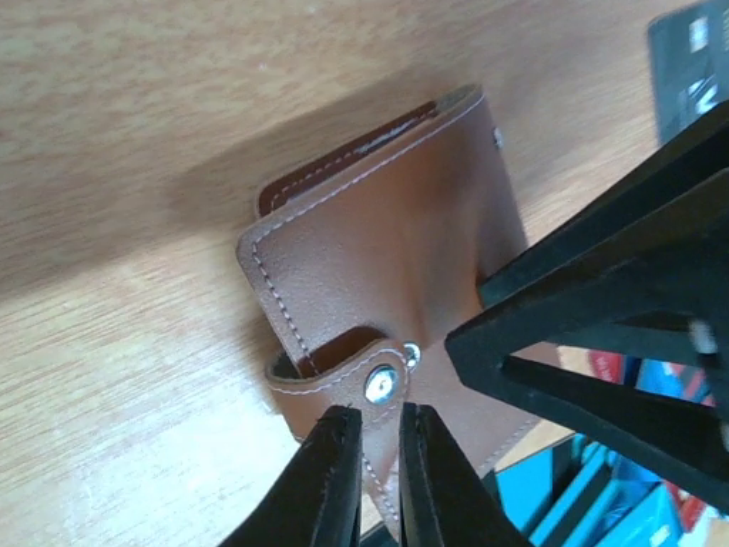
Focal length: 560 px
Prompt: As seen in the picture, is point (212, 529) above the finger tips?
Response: no

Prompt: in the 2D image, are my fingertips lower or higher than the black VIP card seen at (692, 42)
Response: lower

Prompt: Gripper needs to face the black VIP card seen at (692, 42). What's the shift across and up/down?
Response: right: 0.115 m; up: 0.048 m

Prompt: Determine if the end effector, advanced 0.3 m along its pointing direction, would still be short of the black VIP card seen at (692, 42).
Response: no

